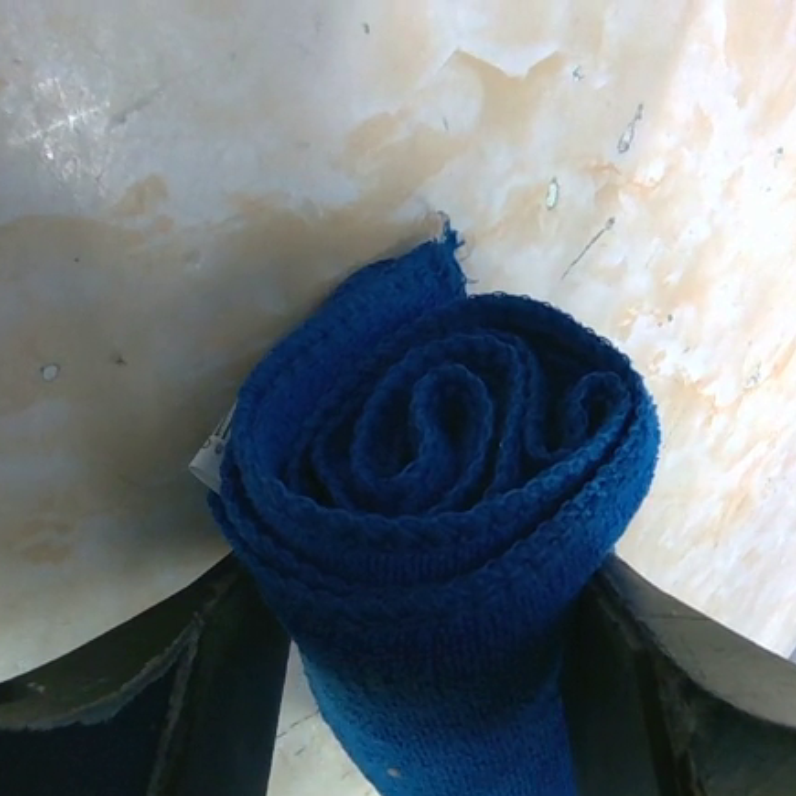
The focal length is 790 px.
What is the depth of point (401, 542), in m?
0.11
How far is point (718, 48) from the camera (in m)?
0.18
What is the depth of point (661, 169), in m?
0.18
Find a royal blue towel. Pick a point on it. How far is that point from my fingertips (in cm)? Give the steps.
Where the fingertips would meet: at (417, 542), depth ≈ 14.9 cm
Royal blue towel: at (436, 476), depth ≈ 12.0 cm
Ahead = object depth − fingertip depth = 12.0 − 14.9 = -2.9 cm
Right of the fingertips ≈ 0.3 cm
Down from the fingertips ≈ -1.4 cm
Distance = √(ahead² + right² + down²) = √((-2.9)² + 0.3² + (-1.4)²) = 3.2 cm
